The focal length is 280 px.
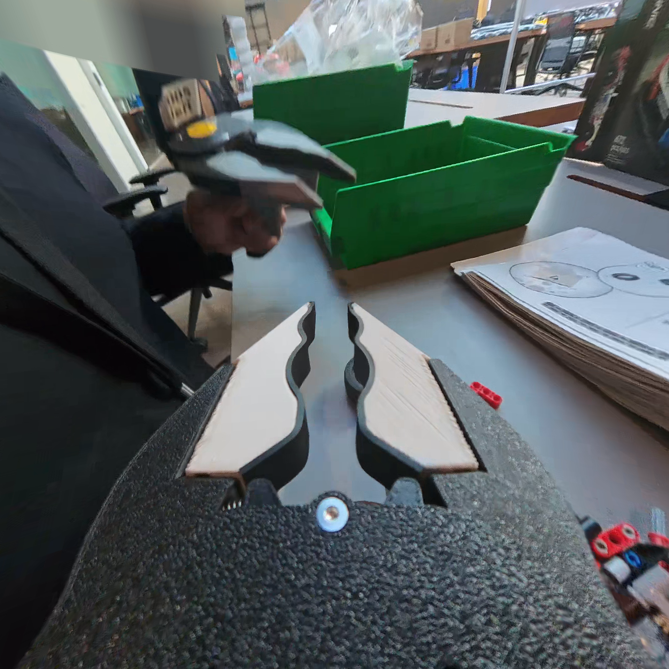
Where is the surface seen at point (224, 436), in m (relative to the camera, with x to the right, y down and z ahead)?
(-0.027, 0.025, 0.070)

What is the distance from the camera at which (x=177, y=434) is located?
0.231 ft

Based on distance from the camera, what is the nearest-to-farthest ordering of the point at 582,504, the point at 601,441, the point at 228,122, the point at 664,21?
the point at 582,504, the point at 601,441, the point at 228,122, the point at 664,21

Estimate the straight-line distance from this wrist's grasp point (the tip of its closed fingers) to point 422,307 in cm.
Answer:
17.5

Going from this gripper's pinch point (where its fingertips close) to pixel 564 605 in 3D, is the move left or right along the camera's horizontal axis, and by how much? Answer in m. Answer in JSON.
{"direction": "right", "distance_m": 0.035}

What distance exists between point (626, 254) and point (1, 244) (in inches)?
20.92

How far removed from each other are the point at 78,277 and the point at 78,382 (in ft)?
0.24

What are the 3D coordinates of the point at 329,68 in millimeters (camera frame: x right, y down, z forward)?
(-8, -458, 483)

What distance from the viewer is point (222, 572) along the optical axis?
0.145 feet

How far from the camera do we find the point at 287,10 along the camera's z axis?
4801mm

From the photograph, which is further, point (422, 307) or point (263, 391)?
point (422, 307)

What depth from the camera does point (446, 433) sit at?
0.234ft

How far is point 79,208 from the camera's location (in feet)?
0.78

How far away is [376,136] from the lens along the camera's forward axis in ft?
1.45

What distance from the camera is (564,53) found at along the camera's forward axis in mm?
3553

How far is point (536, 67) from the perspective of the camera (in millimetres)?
3769

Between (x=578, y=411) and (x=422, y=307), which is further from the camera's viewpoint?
(x=422, y=307)

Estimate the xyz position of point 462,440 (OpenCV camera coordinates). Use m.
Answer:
(0.032, 0.026, 0.070)

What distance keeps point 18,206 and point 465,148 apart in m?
0.57

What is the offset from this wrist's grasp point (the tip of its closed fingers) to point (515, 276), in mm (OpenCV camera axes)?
(187, -46, 136)

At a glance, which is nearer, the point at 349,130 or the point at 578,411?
the point at 578,411

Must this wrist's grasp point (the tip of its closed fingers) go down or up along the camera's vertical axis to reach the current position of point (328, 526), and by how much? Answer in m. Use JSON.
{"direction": "down", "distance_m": 0.049}

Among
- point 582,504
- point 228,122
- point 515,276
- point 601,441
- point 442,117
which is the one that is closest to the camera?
point 582,504

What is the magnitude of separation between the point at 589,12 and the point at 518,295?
210.20 inches

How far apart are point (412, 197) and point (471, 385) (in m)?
0.22

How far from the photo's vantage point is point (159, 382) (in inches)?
9.06

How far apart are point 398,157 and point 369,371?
491 mm
